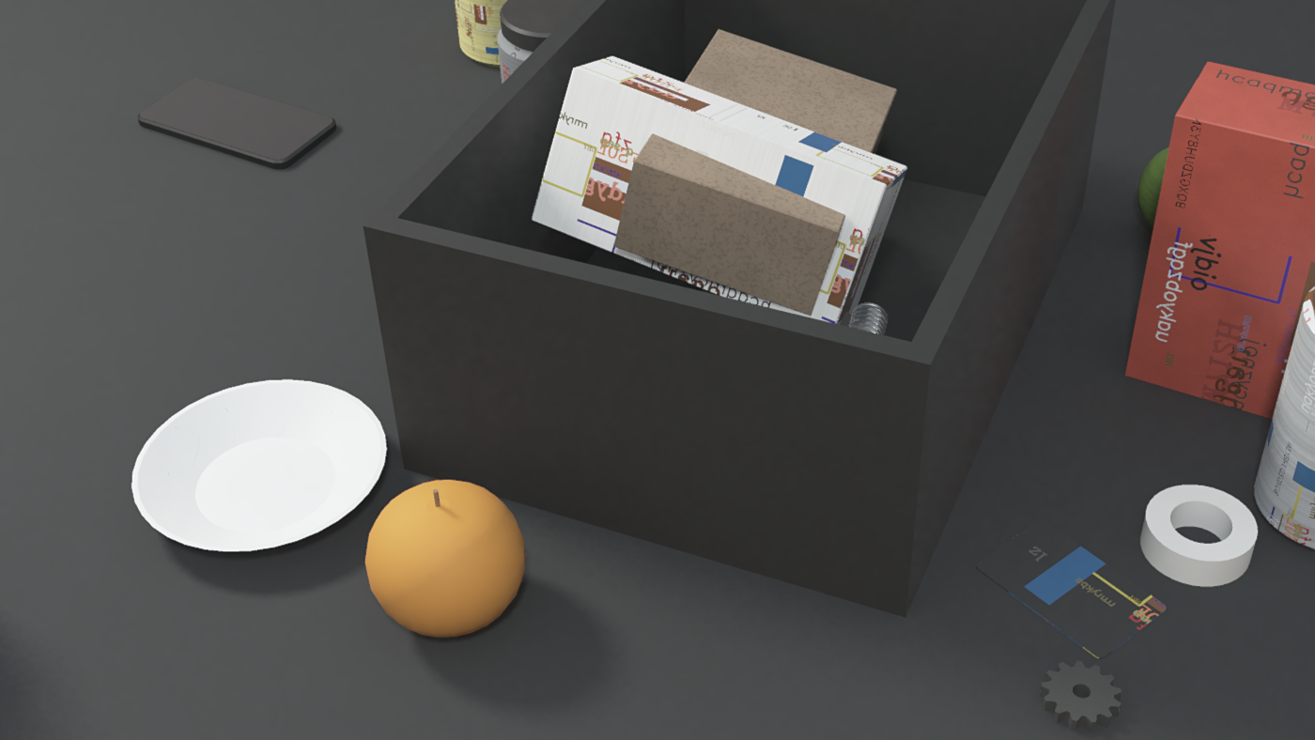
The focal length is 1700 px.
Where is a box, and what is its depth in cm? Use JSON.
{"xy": [1230, 241], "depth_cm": 93.5}
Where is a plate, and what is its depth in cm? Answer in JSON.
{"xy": [258, 465], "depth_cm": 97.9}
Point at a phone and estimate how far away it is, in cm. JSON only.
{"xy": [238, 123], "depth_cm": 126.1}
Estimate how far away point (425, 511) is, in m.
0.845
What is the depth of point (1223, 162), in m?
0.910
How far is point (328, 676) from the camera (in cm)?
86.2
